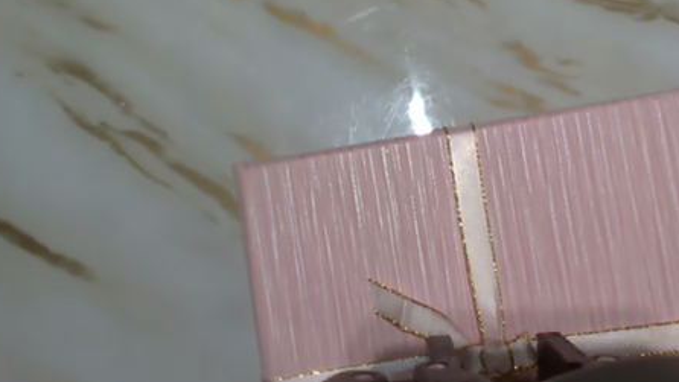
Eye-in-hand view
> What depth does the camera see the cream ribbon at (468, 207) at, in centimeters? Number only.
17.2
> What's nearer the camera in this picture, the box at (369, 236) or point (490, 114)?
box at (369, 236)
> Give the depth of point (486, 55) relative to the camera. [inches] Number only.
11.5
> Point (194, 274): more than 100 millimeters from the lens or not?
yes
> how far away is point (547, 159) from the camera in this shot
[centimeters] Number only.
17.0
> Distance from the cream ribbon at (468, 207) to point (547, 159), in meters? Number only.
0.023
